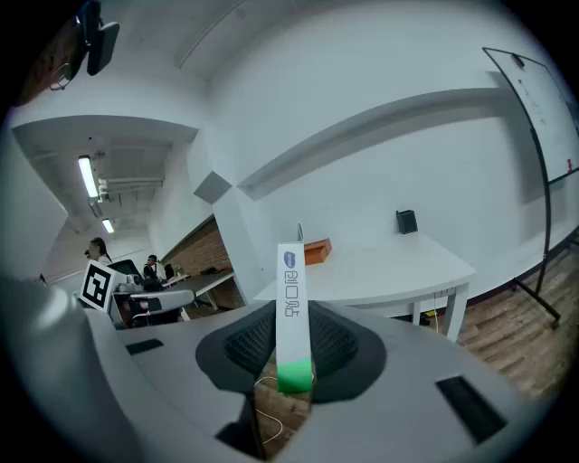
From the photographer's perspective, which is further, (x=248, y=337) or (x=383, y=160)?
(x=383, y=160)

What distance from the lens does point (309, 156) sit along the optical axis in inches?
39.46

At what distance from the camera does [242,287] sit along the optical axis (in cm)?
144.2

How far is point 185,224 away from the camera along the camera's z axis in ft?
6.72

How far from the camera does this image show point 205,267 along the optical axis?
2262mm

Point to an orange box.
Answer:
(317,251)

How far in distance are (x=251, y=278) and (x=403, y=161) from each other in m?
1.62

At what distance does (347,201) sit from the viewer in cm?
93.7

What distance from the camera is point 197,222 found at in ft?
5.83

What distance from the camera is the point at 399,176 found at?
734 millimetres

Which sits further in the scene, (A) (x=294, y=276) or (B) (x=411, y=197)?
(B) (x=411, y=197)

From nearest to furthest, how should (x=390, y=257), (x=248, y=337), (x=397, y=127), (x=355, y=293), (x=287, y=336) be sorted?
(x=248, y=337) < (x=287, y=336) < (x=355, y=293) < (x=390, y=257) < (x=397, y=127)

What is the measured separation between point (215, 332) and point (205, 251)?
8.287 feet

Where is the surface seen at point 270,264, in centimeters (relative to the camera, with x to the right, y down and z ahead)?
(-18.4, 31.4, 126.5)

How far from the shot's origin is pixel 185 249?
2.65 metres

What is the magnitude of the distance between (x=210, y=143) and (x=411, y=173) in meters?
1.65

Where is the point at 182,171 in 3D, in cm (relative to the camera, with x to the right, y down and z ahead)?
(-178.7, -100.4, 182.6)

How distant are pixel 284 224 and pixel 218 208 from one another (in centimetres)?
74.9

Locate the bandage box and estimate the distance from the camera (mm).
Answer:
(293, 308), 100 mm
